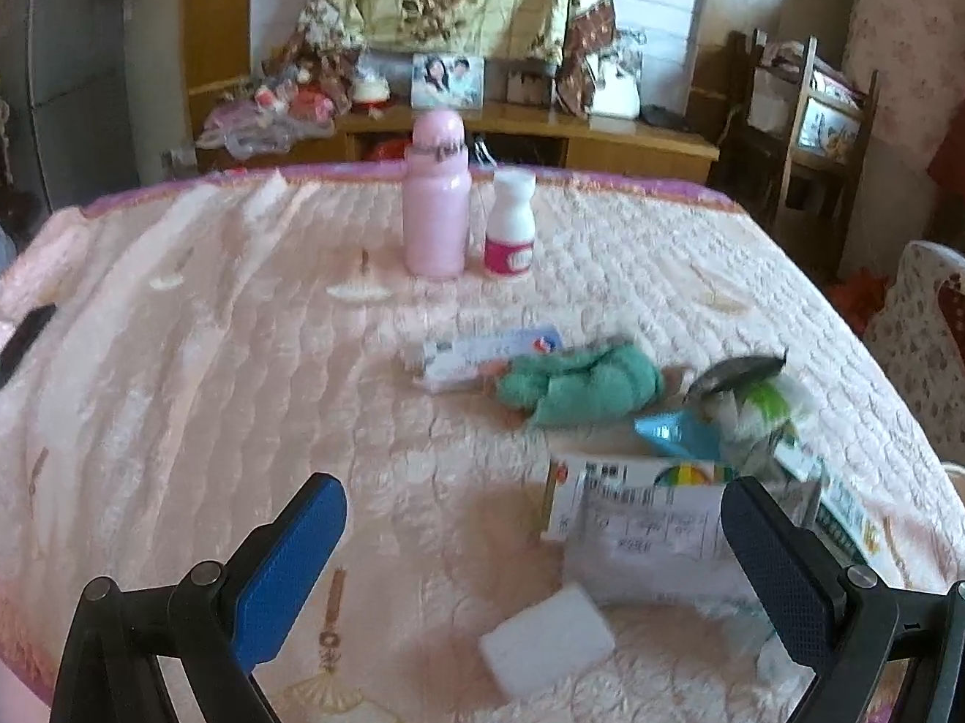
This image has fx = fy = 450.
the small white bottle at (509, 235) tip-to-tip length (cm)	10.4
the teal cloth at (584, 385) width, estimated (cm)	5.5
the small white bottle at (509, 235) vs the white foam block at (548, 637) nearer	white foam block
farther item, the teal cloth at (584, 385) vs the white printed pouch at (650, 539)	teal cloth
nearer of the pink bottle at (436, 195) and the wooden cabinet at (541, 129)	pink bottle
